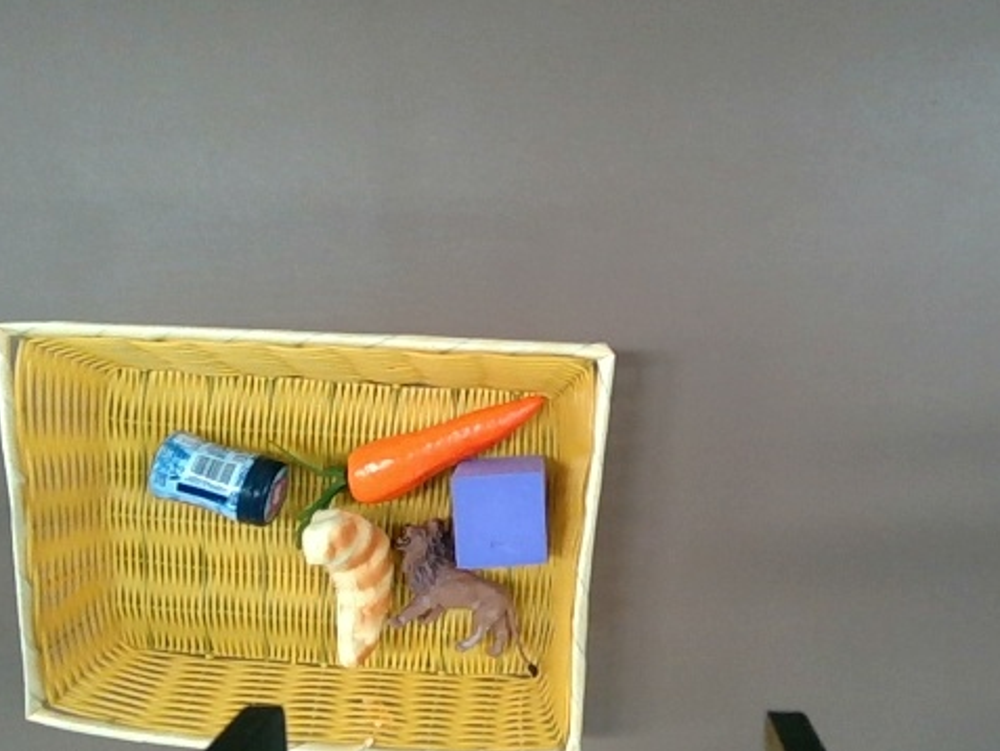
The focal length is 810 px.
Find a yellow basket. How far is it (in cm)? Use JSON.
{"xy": [170, 613], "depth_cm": 60.5}
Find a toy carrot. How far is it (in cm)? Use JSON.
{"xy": [388, 466], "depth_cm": 54.8}
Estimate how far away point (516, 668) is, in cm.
60.5
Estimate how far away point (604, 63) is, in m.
0.538
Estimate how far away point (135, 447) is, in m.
0.581
